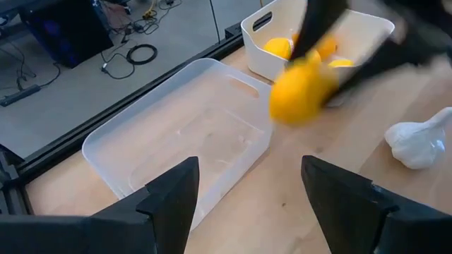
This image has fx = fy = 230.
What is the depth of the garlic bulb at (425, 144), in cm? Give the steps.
True size ≈ 4.8 cm
Opposite edges: (418, 123), (432, 164)
Size in the image = sqrt((432 - 418)^2 + (164 - 123)^2) = 43 px
Distance from the camera = focal length * true size / size in the image = 230 * 4.8 / 43 = 25.7 cm
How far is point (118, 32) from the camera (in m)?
2.304
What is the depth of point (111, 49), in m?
2.126
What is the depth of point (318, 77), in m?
0.185
